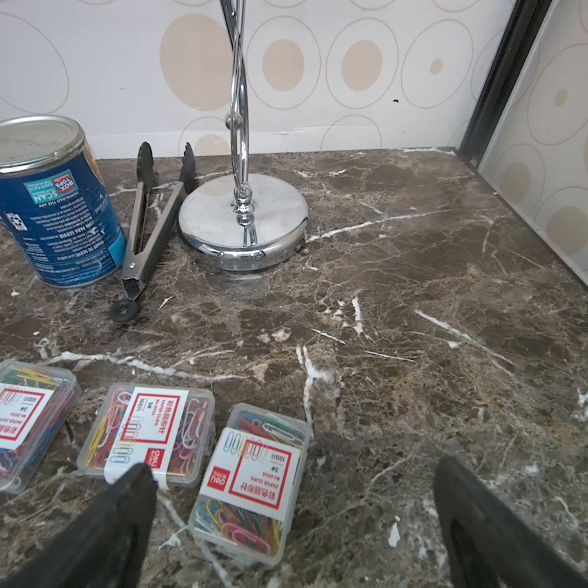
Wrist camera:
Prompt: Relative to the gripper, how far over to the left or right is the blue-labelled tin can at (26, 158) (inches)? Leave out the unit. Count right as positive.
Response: -7.6

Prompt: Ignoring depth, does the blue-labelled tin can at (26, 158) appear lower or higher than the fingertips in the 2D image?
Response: higher

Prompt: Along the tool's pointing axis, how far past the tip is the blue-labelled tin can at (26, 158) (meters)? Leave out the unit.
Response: 0.185

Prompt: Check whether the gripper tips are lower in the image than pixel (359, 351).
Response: yes

